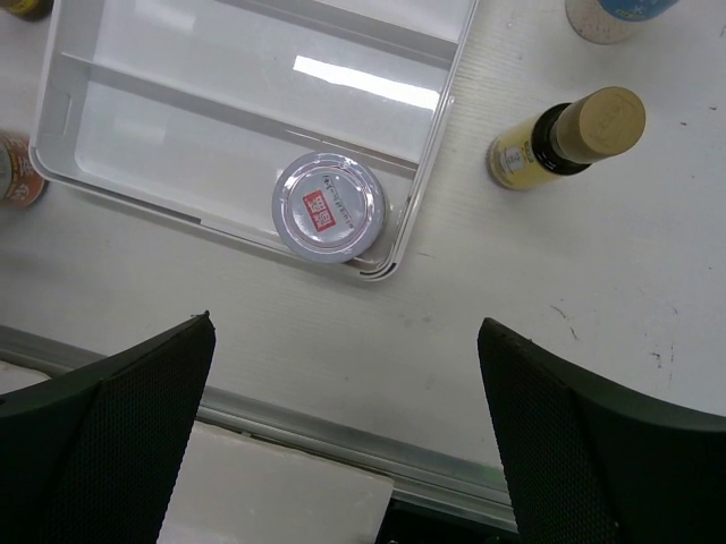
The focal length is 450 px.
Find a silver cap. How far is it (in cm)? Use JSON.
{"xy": [329, 201], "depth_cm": 23.8}
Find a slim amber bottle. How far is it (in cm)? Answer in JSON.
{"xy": [556, 144], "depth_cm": 20.9}
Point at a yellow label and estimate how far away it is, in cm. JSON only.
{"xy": [515, 167], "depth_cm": 26.9}
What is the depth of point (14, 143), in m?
0.325
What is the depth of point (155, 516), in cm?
11.1
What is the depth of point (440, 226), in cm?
34.1
